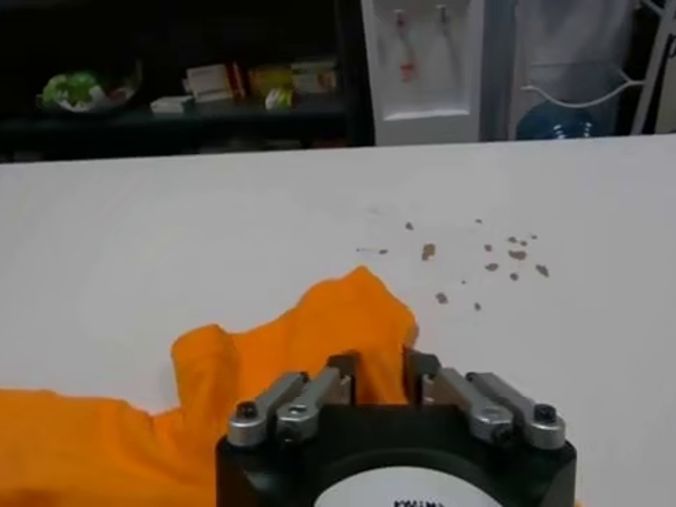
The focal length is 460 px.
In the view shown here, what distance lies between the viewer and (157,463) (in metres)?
0.24

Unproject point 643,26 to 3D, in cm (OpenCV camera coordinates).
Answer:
(88.2, -65.3, 126.5)

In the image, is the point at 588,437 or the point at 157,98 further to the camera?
the point at 157,98

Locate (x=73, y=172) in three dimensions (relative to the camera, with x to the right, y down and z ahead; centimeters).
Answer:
(-28.1, -8.5, 49.3)

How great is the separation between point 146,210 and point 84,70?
152.3 cm

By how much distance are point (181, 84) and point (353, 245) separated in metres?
1.67

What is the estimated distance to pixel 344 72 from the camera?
1.39 meters

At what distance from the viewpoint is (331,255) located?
323 millimetres

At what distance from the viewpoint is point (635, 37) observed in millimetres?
1313

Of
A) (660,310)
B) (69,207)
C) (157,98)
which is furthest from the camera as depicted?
(157,98)

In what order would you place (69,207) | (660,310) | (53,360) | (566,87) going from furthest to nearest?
(566,87)
(69,207)
(53,360)
(660,310)

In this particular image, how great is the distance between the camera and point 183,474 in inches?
9.39

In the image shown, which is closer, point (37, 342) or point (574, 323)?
point (574, 323)

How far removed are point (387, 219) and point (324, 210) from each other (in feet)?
0.18

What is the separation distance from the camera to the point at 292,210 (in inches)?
14.71

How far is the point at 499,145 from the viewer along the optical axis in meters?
0.40

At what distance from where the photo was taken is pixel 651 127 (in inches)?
54.60

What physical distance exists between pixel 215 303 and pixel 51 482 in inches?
5.07

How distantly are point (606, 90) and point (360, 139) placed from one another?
0.83m

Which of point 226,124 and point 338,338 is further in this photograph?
point 226,124

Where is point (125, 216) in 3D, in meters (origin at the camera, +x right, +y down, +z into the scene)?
(-0.187, -0.032, 0.407)

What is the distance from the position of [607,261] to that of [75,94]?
5.775 feet

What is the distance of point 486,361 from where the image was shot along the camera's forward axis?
0.23 metres
